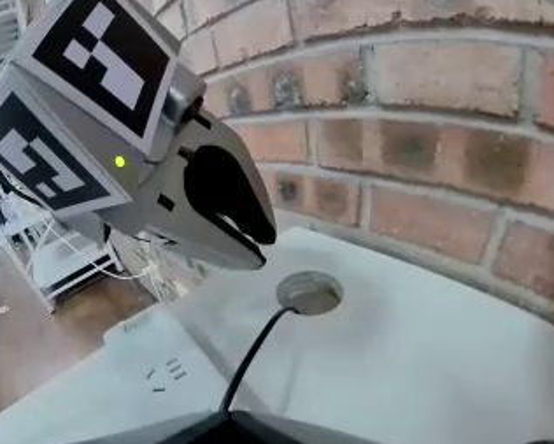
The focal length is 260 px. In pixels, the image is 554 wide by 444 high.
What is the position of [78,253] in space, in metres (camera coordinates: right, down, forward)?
(-1.429, 0.178, 1.574)

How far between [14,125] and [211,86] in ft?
1.037

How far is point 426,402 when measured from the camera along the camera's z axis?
12.4 cm

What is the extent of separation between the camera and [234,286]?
24.0 centimetres

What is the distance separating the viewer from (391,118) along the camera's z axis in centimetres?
21.5

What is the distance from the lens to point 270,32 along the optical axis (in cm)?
25.1

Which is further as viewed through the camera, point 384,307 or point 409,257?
point 409,257

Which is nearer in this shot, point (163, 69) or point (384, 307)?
point (163, 69)

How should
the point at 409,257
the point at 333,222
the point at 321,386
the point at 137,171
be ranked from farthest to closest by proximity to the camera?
the point at 333,222 → the point at 409,257 → the point at 321,386 → the point at 137,171

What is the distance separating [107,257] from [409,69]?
1.931 m

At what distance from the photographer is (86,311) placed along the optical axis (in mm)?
1268

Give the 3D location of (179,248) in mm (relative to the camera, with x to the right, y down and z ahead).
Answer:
(-59, 15, 153)

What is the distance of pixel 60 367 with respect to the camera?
2.936 feet

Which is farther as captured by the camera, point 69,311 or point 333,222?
point 69,311

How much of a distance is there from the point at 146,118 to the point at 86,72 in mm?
30

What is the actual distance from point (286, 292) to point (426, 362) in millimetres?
126

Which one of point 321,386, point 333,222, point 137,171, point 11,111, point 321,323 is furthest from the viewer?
point 333,222

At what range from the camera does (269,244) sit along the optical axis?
0.696ft

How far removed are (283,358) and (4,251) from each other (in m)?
4.100

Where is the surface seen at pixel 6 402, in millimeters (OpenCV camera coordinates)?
(-1291, 814, 664)

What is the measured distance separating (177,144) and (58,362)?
4.846ft

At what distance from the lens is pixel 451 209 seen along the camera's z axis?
20.7 centimetres

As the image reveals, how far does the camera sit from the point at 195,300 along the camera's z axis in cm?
22.5
